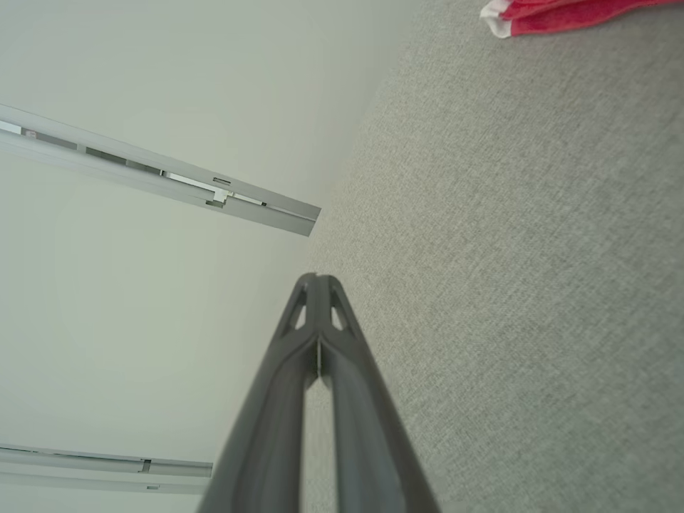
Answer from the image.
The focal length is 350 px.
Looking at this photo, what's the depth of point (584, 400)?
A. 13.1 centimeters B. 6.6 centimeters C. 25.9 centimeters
A.
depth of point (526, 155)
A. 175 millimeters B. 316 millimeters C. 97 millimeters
A.
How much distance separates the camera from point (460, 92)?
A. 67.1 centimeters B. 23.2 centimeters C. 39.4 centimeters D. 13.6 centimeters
B.
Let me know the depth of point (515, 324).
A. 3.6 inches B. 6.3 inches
B.
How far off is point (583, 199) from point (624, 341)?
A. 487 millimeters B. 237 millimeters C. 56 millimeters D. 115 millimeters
C.
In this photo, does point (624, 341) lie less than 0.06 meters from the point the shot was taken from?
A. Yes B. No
B.
